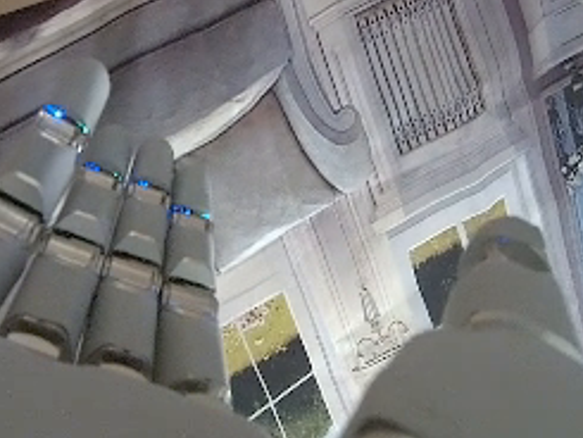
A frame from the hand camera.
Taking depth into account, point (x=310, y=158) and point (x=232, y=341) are 0.25 metres apart.
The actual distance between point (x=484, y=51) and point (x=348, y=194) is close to 0.27 metres.
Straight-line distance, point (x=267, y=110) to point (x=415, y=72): 0.22 metres.
